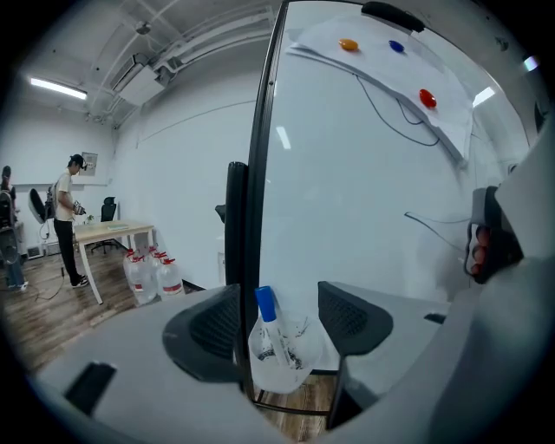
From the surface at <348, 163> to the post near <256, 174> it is 9.5 cm.
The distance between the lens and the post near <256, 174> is 13.4 cm.
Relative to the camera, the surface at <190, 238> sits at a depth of 119.4 cm.
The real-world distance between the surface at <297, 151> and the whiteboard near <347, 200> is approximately 7.1 cm.
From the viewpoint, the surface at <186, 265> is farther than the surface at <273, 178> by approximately 109.8 cm.
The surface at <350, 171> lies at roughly 11.6 cm from the camera.
